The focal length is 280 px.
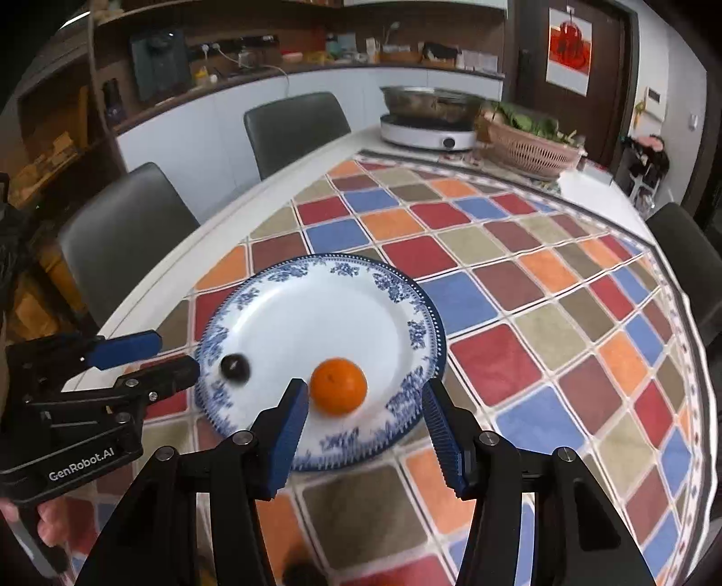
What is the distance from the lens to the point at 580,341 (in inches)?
8.70

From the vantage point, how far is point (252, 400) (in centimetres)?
19.9

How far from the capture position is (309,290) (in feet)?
0.89

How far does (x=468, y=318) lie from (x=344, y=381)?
136 mm

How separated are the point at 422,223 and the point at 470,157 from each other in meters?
0.35

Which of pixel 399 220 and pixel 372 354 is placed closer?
pixel 372 354

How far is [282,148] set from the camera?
65.6cm

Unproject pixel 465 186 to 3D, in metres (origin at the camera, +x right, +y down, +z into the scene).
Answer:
(0.176, -0.216, 0.430)

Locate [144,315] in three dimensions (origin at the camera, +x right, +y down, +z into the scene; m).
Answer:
(-0.276, 0.006, 0.267)

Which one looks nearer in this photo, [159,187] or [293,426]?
[293,426]

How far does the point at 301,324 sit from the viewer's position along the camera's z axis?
247 mm

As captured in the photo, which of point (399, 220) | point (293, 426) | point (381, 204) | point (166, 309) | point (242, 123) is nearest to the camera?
point (293, 426)

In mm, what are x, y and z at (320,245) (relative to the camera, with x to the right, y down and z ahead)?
(-54, -79, 328)

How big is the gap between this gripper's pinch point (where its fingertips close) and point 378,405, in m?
0.07

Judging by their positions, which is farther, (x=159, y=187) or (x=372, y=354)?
(x=159, y=187)

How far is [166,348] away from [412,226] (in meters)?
0.33

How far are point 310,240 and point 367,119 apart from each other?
5.339 ft

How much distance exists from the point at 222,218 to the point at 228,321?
0.24 meters

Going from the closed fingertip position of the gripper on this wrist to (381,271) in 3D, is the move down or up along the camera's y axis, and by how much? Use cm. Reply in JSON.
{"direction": "up", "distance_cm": 7.6}

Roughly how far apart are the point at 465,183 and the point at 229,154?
0.86 m

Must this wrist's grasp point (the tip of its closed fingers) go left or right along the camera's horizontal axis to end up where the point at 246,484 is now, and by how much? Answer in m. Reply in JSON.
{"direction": "left", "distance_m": 0.032}

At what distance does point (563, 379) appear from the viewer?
198 millimetres

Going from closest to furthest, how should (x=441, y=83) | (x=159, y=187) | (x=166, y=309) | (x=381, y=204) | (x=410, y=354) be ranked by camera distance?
(x=410, y=354) < (x=166, y=309) < (x=381, y=204) < (x=159, y=187) < (x=441, y=83)

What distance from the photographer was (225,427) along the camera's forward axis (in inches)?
6.89

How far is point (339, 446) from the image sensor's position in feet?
0.56

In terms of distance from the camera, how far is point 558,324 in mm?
237

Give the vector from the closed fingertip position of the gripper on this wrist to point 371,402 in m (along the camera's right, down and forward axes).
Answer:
(0.004, 0.031, 0.066)
